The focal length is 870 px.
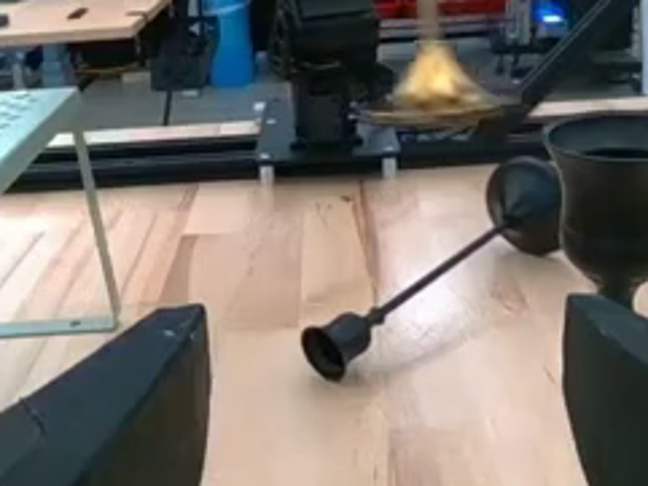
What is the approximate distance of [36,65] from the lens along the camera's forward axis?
7.046 feet

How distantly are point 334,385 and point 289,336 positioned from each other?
2.25 inches

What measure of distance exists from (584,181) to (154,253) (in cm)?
49.4

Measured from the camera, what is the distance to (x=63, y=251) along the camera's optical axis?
64.5 cm

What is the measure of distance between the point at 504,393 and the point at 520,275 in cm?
13.5

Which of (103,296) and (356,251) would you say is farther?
(356,251)

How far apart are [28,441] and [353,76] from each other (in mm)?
689

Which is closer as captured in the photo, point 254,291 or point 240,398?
point 240,398

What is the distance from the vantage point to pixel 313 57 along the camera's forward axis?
71.7 centimetres

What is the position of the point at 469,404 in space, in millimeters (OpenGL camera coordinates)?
(72, -80, -440)

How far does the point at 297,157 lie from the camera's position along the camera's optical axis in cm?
74.9

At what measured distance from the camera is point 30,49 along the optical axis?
191.6 cm

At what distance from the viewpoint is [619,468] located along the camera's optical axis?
93 millimetres

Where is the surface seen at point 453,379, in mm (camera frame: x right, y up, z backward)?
(67, -71, -460)

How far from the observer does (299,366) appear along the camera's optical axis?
48.3 cm

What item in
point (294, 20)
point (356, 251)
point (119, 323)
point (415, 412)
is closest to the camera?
point (415, 412)

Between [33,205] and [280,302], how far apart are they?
0.958 ft

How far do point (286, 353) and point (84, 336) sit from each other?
4.97 inches

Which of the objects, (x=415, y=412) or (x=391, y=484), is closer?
(x=391, y=484)

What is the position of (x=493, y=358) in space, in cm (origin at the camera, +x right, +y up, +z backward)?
(9.1, -6.2, -47.7)

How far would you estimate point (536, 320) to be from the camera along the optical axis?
51.0cm

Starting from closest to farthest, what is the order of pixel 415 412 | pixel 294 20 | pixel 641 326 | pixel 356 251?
pixel 641 326 < pixel 415 412 < pixel 356 251 < pixel 294 20

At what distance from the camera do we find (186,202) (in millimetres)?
717
